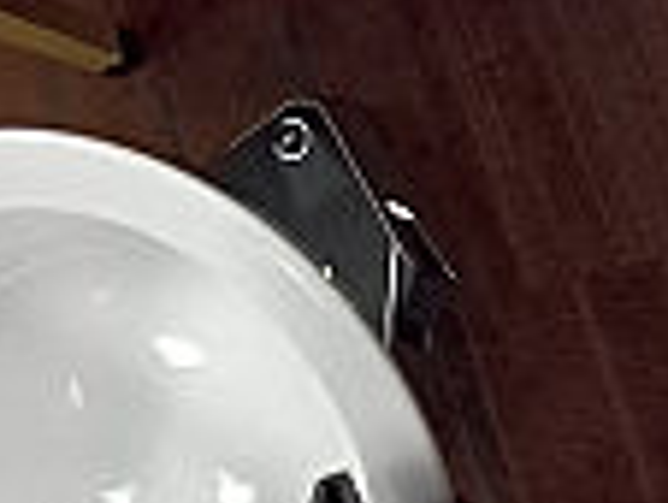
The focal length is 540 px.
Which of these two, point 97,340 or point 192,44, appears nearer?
point 97,340

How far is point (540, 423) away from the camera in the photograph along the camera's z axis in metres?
0.875

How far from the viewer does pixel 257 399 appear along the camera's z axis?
0.619 feet

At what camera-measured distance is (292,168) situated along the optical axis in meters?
0.693

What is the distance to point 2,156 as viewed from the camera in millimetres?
165

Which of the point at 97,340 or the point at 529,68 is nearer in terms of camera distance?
the point at 97,340

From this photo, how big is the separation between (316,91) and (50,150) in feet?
2.796

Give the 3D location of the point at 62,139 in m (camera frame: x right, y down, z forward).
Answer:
(-0.087, -0.036, 0.165)

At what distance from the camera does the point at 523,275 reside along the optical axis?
869mm

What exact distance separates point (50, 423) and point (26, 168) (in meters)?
0.086

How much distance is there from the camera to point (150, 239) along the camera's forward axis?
7.23 inches

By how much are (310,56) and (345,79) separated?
0.085 meters

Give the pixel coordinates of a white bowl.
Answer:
(67, 369)

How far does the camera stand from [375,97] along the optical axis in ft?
3.073

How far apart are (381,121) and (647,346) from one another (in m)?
0.538

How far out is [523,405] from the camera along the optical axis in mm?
883

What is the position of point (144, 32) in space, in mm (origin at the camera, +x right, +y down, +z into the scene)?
(-403, -468, 1119)

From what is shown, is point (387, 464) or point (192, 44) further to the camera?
point (192, 44)
